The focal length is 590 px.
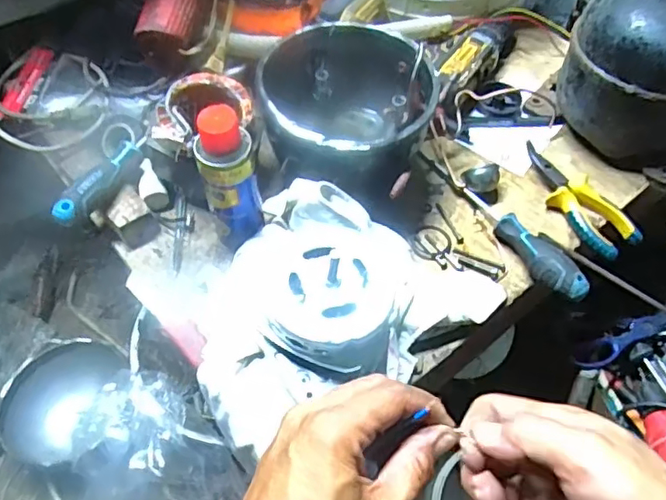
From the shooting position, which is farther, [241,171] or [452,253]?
[452,253]

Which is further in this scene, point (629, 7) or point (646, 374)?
point (646, 374)

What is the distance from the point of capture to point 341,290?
487mm

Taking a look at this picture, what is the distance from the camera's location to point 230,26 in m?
0.710

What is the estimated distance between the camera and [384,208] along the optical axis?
65.4cm

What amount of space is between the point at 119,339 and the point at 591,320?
69.8 centimetres

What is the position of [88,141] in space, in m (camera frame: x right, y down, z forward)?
(-0.276, -0.122, 0.663)

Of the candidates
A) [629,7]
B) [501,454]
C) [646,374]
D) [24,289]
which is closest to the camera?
[501,454]

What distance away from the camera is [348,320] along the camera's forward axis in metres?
0.476

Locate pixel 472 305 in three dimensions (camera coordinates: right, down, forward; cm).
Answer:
(13.4, 5.3, 56.3)

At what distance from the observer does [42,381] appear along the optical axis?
32.15 inches

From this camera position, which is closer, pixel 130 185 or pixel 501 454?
pixel 501 454

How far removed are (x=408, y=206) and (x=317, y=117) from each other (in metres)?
0.155

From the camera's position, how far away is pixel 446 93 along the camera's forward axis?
657mm

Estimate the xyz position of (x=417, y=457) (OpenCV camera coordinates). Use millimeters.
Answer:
(45, 111, 314)

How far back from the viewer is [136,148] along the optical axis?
637 mm

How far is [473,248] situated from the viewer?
0.624m

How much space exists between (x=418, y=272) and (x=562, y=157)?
0.862ft

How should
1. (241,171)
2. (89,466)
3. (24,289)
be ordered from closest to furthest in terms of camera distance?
(241,171)
(89,466)
(24,289)

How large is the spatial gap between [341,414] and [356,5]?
0.597 m

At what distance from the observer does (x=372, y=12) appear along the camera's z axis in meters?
0.752

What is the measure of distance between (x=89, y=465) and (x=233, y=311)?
30.8 cm

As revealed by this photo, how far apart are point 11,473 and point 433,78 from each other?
75.3 centimetres
